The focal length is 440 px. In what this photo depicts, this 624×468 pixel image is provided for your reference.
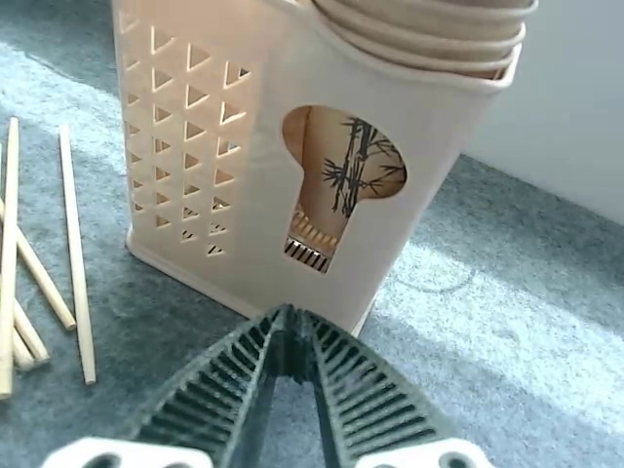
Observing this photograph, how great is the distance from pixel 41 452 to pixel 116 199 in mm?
149

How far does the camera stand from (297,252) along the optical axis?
0.200m

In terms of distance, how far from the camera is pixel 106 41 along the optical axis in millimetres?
405

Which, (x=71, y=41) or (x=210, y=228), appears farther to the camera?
(x=71, y=41)

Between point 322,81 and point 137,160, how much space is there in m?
0.109

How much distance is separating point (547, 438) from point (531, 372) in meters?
0.039

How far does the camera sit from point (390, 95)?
134 mm

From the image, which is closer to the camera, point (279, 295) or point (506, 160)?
point (279, 295)

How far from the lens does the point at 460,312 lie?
0.282 m

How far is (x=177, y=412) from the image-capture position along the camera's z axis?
0.289ft

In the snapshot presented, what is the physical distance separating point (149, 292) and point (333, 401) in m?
0.166

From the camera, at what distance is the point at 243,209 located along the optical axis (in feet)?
0.630

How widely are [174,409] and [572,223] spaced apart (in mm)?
406

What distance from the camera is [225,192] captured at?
191mm

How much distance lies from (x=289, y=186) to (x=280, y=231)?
0.083 feet

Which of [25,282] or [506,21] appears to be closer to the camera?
[506,21]

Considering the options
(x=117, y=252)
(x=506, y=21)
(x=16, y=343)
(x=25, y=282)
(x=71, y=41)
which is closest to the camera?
(x=506, y=21)

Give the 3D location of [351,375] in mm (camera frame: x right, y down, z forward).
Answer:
(7, 32, 100)

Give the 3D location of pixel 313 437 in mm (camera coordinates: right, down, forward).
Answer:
(-4, 92, 200)

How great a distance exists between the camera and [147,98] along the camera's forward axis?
0.583 ft

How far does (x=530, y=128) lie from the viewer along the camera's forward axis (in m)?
0.412

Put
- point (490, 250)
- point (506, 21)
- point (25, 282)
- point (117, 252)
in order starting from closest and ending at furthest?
point (506, 21) → point (25, 282) → point (117, 252) → point (490, 250)

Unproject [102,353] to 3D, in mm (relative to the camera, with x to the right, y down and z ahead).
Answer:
(-100, 54, 201)
